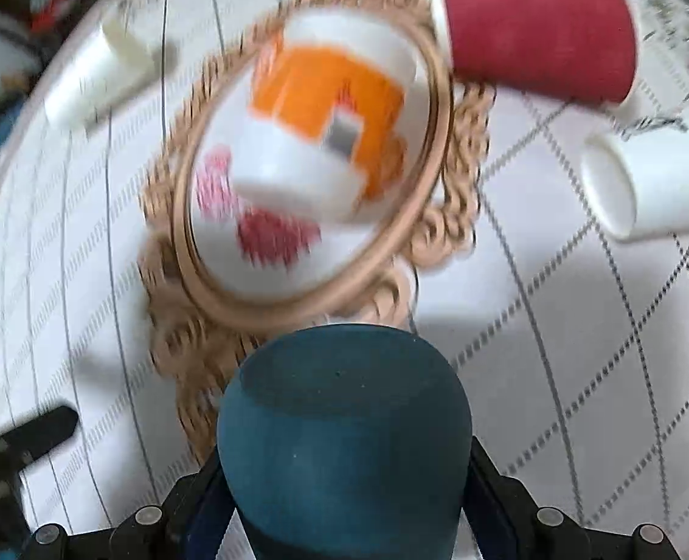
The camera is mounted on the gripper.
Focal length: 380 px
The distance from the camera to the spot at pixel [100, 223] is 27.6 centimetres.
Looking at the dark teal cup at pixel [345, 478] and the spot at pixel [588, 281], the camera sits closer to the dark teal cup at pixel [345, 478].
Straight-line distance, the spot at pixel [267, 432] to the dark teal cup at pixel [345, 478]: 1.9 centimetres.
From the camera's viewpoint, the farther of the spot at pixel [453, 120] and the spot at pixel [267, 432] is the spot at pixel [453, 120].
